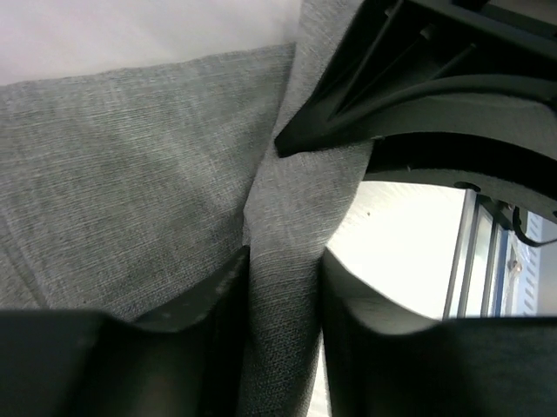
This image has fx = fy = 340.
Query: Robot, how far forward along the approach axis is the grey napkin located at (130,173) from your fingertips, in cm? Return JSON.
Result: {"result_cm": 1.5}
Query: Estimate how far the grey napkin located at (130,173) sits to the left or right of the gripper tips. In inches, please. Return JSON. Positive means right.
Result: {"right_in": -2.3}
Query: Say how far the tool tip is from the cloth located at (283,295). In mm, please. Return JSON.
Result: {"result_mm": 29}
